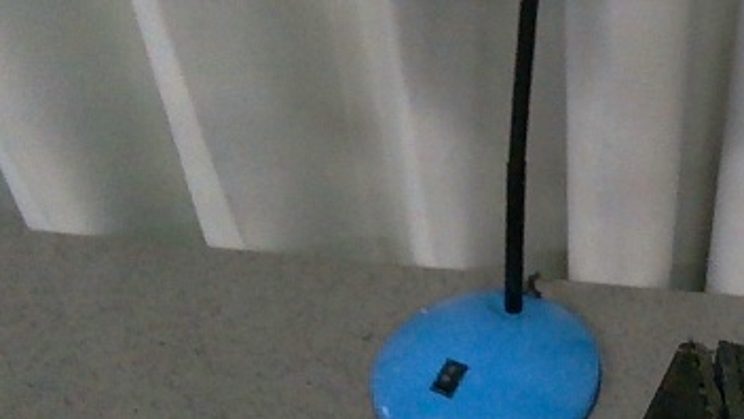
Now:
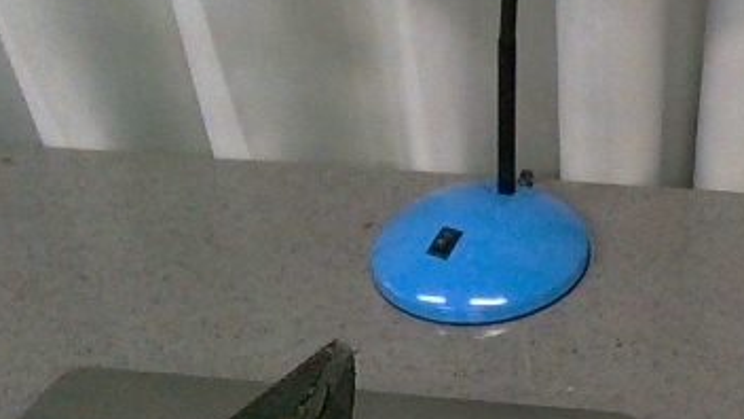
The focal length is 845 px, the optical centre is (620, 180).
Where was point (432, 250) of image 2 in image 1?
[436, 387]
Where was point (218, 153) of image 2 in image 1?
[210, 240]
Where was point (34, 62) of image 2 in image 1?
[15, 150]
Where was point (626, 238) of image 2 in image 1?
[638, 356]
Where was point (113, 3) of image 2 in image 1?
[97, 87]
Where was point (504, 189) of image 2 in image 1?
[511, 307]
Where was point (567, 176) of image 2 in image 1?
[576, 276]
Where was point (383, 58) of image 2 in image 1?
[383, 153]
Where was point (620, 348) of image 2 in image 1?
out of view
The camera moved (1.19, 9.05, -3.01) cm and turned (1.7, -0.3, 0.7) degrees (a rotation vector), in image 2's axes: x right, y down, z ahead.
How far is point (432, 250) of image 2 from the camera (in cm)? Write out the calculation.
In image 1: (436, 387)
Lens distortion: small
Without the rotation = (436, 387) rotated by (-1.7, 0.3, -0.7) degrees = (442, 416)
Disparity in y = 416 - 250 = 166 px
Pixels from centre = 416 - 180 = 236 px
Depth = (focal length × move down - pixels from centre × move ahead) / disparity = (845 × 9.05 - 236 × (-3.01)) / 166 = (7647.25 - (-710.36)) / 166 = 8357.61 / 166 = 50.3 cm
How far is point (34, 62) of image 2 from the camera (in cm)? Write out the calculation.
In image 1: (15, 150)
Lens distortion: too large to triangulate
Depth ≈ 62.6 cm
